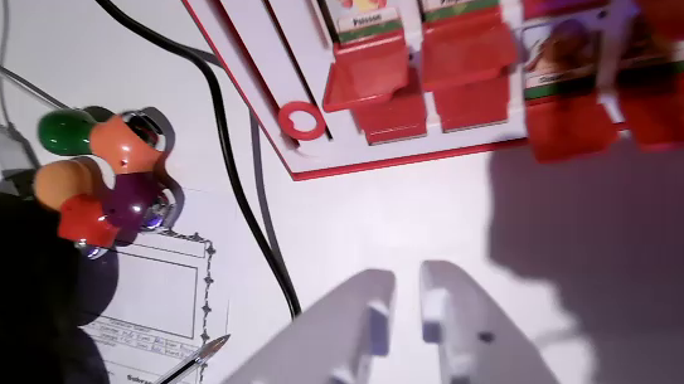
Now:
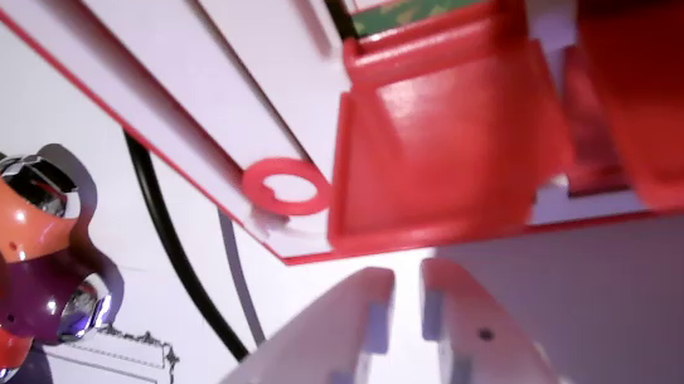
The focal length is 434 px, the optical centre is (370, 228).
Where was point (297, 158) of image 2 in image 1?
[308, 101]
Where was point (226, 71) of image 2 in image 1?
[281, 53]
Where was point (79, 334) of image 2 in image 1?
[151, 228]
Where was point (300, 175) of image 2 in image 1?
[308, 112]
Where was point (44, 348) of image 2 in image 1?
[117, 247]
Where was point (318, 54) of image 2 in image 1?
[322, 46]
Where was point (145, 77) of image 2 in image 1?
[244, 54]
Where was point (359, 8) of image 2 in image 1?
[341, 31]
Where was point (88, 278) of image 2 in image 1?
[164, 191]
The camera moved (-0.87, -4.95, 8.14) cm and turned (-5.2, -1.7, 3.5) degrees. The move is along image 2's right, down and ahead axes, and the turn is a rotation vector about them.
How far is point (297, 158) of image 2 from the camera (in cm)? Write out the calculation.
Match in image 1: (308, 101)
Lens distortion: small
Corrected for the turn = (308, 101) rotated by (5.2, 1.7, -3.5) degrees = (310, 61)
Parallax in y = 61 - 158 = -97 px
Pixels from centre = 61 - 228 = -167 px
Depth = (focal length * move down - pixels from centre * move ahead) / parallax = (434 * (-4.95) - (-167) * 8.14) / (-97) = (-2148.3 - (-1359.38)) / (-97) = -788.92 / (-97) = 8.1 cm
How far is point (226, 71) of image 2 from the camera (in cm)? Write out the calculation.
Match in image 1: (281, 53)
Lens distortion: small
Corrected for the turn = (281, 53) rotated by (5.2, 1.7, -3.5) degrees = (279, 12)
Parallax in y = 12 - 71 = -59 px
Pixels from centre = 12 - 228 = -216 px
Depth = (focal length * move down - pixels from centre * move ahead) / parallax = (434 * (-4.95) - (-216) * 8.14) / (-59) = (-2148.3 - (-1758.24)) / (-59) = -390.06 / (-59) = 6.6 cm
